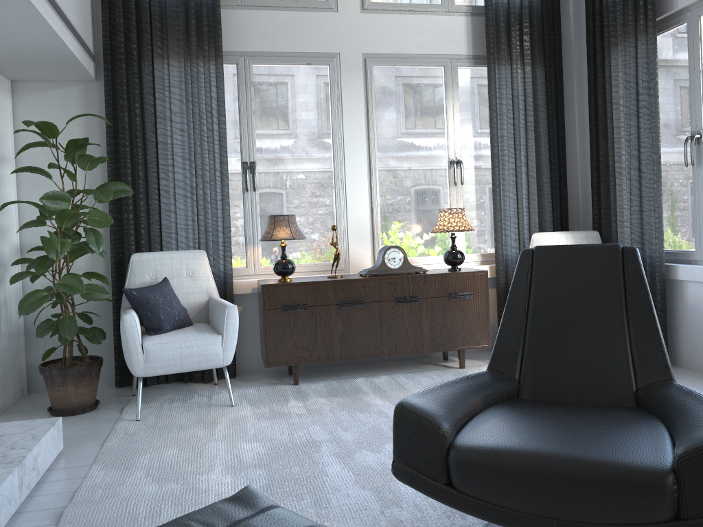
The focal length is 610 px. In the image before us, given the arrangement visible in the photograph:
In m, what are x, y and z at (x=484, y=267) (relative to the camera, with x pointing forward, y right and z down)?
(4.22, 0.92, 0.20)

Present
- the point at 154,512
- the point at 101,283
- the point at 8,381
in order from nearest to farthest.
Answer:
the point at 154,512, the point at 8,381, the point at 101,283

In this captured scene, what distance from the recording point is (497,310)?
13.7 feet

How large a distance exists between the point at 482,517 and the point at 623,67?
3195 mm

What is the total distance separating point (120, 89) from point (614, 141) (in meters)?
3.12

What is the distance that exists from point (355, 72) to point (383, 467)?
269cm

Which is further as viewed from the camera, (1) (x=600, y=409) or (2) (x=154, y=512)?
(2) (x=154, y=512)

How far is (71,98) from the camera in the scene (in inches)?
147

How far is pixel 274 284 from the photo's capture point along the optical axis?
3.50 metres

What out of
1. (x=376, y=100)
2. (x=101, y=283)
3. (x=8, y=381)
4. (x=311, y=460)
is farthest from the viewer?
(x=376, y=100)

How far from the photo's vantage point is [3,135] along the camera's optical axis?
3490mm

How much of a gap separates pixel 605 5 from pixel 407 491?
3.39m

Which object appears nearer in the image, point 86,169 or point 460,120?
point 86,169

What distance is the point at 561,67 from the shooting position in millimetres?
4309

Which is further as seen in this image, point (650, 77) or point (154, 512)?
point (650, 77)

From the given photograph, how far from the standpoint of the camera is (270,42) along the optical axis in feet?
13.1

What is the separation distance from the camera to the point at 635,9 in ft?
12.2

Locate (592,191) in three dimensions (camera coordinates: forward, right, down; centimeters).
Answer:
(415, 165, -33)

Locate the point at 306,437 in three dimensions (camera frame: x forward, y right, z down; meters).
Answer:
(2.64, -0.20, 0.86)

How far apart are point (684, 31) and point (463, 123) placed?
4.67 ft

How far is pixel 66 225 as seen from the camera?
295cm

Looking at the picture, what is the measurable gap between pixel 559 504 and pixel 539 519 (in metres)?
0.07

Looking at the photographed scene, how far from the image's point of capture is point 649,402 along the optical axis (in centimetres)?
171
